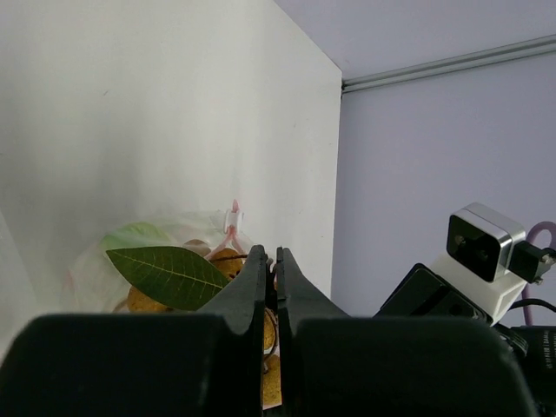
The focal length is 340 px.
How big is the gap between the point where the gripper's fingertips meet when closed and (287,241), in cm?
56.5

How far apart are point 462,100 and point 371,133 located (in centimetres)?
23.6

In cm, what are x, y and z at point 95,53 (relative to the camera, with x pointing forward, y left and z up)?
(38.1, 20.8, 18.0)

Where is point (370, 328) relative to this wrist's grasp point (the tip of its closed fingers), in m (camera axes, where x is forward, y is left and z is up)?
(-0.117, -0.011, 0.008)

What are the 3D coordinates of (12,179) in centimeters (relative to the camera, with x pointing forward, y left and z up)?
(32.0, 25.5, 3.1)

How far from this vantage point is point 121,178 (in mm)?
409

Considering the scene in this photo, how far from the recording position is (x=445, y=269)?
24.8cm

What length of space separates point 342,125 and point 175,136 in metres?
0.644

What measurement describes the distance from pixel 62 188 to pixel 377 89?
33.30 inches

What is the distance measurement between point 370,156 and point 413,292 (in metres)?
0.761

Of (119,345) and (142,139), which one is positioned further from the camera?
(142,139)

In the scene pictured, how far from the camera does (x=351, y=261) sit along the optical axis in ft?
3.127

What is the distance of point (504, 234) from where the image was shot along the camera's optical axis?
21.1 cm

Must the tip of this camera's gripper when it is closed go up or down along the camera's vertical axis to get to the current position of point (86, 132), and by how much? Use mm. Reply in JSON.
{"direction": "up", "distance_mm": 107}

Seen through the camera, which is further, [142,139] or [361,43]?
[361,43]

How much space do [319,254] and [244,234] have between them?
30.0 centimetres

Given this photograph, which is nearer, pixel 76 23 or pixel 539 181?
pixel 76 23

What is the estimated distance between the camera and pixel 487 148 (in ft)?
2.575

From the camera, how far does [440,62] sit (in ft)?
2.741

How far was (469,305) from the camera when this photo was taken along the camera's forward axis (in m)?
0.219

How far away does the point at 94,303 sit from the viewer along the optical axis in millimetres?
378

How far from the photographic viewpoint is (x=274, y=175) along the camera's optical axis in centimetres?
66.9

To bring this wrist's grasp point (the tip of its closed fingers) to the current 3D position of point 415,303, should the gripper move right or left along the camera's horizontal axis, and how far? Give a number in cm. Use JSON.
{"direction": "right", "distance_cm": 9.4}

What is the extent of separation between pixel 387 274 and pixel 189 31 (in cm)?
72.1

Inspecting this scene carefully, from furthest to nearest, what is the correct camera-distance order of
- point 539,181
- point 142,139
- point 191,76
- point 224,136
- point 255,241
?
point 539,181 > point 255,241 > point 224,136 > point 191,76 > point 142,139

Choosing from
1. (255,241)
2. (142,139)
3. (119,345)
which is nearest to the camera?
(119,345)

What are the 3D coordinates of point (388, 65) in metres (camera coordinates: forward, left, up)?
(0.882, -0.287, 0.383)
